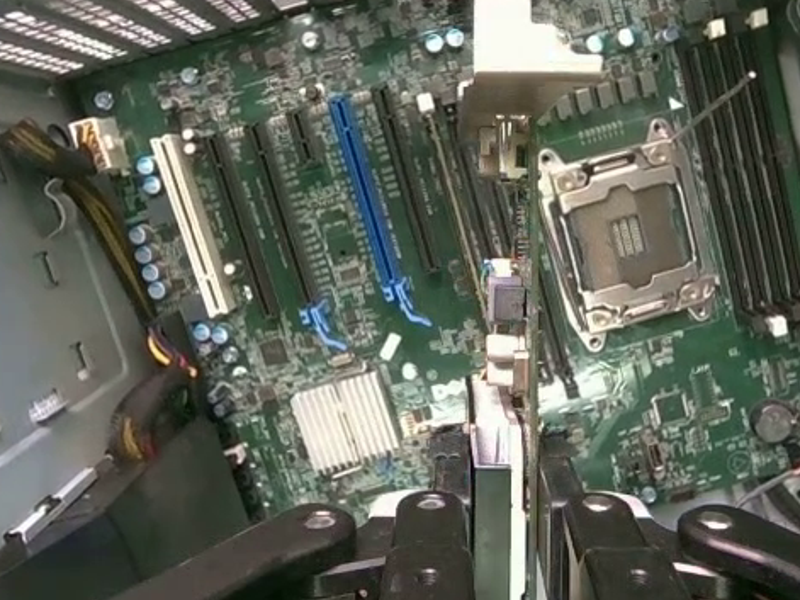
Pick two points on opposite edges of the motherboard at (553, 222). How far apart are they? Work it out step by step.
Actual span ≈ 30.5 cm
Edges: (196, 350), (791, 137)
Apparent span = √((791 − 196)² + (350 − 137)²) = 632 px
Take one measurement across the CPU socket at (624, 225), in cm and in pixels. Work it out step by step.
Actual span ≈ 8.3 cm
Edges: (606, 155), (649, 318)
Apparent span = √((649 − 606)² + (318 − 155)²) = 169 px
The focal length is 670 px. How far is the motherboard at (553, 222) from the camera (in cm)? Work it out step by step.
Depth = focal length × actual span / apparent span = 670 × 30.5 / 632 = 32.3 cm
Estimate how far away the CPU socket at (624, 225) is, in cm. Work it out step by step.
Depth = focal length × actual span / apparent span = 670 × 8.3 / 169 = 32.9 cm
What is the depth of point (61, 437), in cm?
24.1
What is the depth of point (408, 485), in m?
0.340
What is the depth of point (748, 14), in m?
0.299
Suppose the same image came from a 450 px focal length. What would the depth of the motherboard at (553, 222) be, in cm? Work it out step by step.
Depth = focal length × actual span / apparent span = 450 × 30.5 / 632 = 21.7 cm
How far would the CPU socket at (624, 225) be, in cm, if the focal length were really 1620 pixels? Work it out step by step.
Depth = focal length × actual span / apparent span = 1620 × 8.3 / 169 = 79.6 cm
